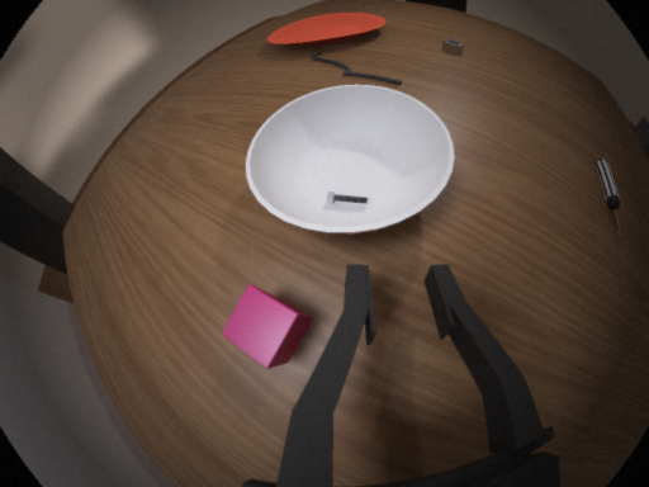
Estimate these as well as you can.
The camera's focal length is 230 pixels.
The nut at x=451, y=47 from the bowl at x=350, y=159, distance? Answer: 30.4 centimetres.
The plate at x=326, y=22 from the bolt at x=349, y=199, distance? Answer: 50.1 centimetres.
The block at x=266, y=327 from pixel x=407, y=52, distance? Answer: 39.0 centimetres.
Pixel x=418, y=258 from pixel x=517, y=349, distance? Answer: 9.5 centimetres.
